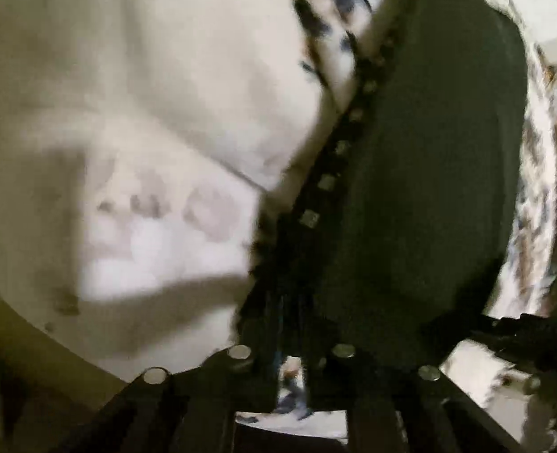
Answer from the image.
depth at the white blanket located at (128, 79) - 3.3 inches
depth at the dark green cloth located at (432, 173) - 5.9 inches
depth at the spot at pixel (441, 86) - 5.8 inches
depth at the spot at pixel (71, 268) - 3.4 inches
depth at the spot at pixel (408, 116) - 5.3 inches
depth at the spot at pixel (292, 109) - 4.6 inches
